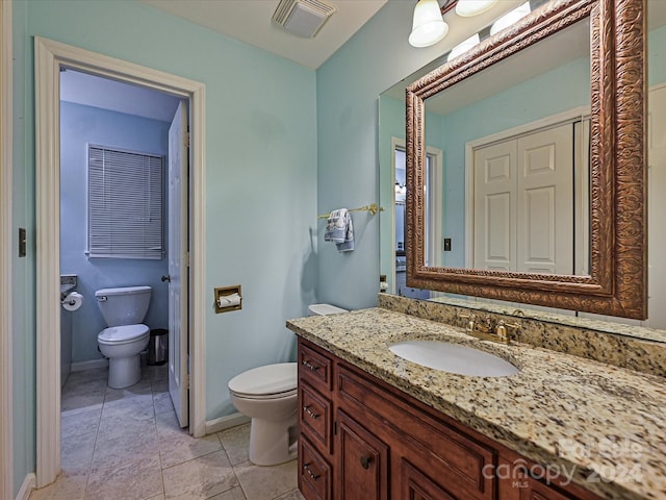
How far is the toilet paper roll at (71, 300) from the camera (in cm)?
254.7
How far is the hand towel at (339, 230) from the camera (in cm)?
189.4
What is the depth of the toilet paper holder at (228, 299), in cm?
195.8
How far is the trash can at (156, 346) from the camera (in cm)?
307.0
